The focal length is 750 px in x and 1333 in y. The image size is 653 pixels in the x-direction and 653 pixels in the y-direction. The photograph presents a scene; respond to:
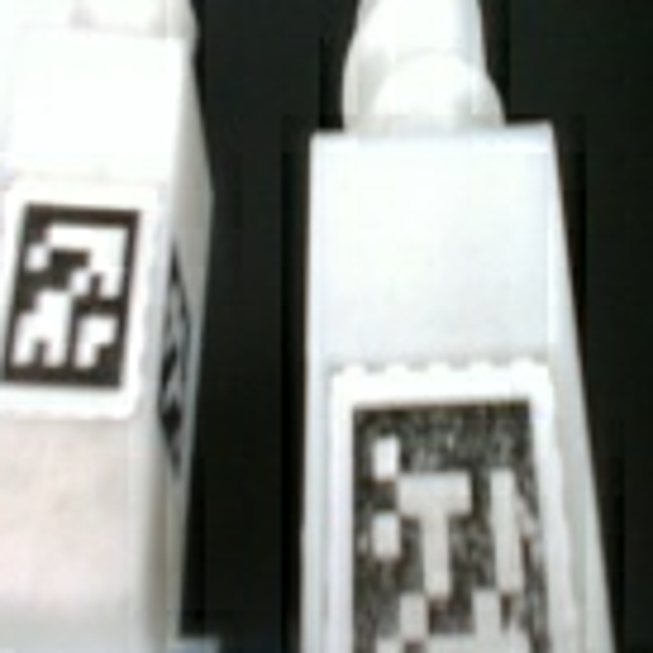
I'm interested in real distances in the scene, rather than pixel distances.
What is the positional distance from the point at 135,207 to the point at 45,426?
0.082ft

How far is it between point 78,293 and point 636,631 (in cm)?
10.8

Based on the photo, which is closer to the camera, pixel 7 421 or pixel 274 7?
pixel 7 421

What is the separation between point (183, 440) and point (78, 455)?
0.088 ft

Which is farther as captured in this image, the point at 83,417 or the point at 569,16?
the point at 569,16

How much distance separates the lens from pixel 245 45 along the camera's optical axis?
180 mm

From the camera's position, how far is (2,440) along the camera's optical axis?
12.1 centimetres

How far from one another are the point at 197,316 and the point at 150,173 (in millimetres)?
27

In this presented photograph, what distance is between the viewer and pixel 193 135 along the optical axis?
147mm

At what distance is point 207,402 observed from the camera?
0.509 ft

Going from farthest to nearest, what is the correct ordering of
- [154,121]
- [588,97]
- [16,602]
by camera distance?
[588,97] > [154,121] > [16,602]

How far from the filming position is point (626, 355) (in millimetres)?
158

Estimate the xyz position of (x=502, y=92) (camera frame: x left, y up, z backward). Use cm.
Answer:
(-4.2, 3.1, -17.6)

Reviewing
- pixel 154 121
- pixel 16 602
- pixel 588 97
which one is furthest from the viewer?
pixel 588 97

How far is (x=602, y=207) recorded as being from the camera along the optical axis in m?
0.168

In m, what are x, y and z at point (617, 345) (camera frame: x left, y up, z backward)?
(-0.063, -0.002, -0.158)

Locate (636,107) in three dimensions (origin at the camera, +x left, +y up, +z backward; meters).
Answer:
(-0.075, 0.030, -0.175)

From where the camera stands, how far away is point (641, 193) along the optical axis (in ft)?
0.554

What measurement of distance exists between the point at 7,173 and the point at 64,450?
0.032 meters

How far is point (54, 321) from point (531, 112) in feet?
0.354

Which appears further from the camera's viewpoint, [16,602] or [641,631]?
[641,631]

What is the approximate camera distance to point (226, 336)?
15.9cm

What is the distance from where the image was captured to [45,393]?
12.3 centimetres
